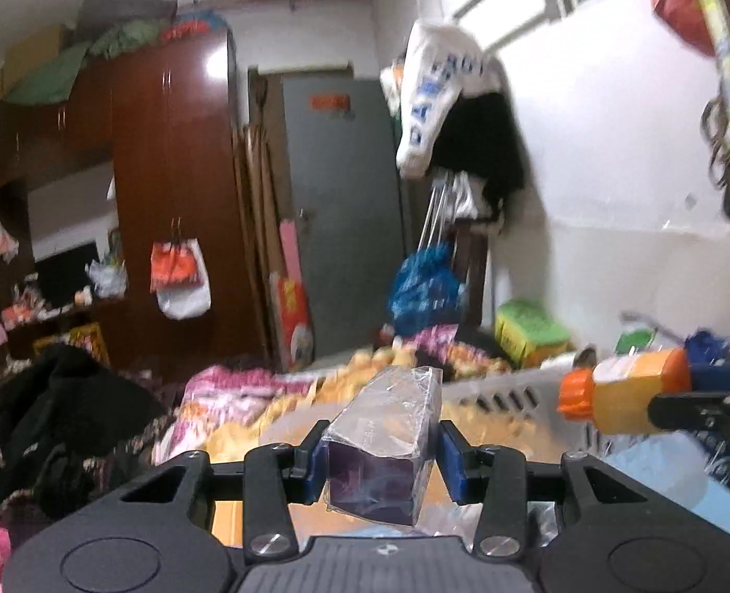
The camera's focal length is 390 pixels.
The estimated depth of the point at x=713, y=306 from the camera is 0.599 m.
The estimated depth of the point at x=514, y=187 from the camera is 1.254 m.
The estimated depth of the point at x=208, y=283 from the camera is 2.172 m.
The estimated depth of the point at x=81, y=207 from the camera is 2.271 m.
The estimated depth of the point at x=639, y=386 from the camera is 0.159 m.
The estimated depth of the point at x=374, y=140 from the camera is 2.525 m.
